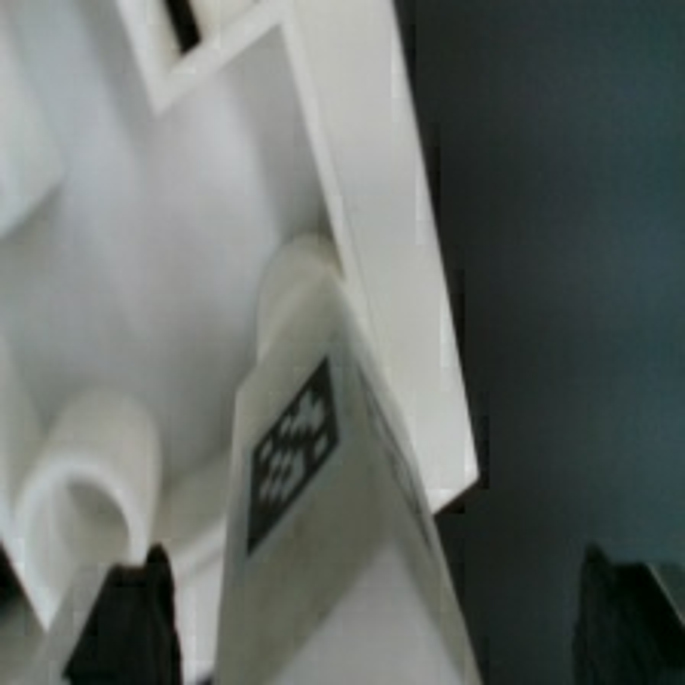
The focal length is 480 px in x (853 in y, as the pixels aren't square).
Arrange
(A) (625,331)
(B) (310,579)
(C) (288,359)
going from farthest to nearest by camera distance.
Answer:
(A) (625,331)
(C) (288,359)
(B) (310,579)

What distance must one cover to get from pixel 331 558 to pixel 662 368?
0.170 meters

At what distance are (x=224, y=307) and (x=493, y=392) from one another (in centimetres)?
9.7

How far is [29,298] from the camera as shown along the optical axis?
142 mm

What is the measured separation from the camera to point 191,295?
15.0cm

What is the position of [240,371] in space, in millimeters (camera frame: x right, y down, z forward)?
(-35, 6, 158)

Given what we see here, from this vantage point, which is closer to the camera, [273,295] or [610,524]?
[273,295]

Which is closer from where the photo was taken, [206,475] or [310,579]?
[310,579]

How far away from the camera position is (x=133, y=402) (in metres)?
0.152

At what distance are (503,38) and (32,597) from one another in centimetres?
16.4

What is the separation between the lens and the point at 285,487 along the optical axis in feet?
0.289

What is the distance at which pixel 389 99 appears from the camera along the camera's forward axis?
12.0 centimetres

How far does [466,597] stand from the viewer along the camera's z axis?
0.196 meters

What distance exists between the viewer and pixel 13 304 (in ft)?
0.464

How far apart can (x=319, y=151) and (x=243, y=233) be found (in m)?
0.038

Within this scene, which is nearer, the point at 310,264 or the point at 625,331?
the point at 310,264

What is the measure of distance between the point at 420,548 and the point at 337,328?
3.7 centimetres

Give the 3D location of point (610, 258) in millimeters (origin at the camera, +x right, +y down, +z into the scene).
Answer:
(94, -16, 173)

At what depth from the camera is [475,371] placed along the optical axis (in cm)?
17.4

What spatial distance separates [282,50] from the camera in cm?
13.9

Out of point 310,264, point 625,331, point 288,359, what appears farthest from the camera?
point 625,331

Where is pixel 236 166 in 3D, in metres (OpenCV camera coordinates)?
(-0.033, -0.029, 0.144)

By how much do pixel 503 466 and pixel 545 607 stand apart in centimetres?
4.7
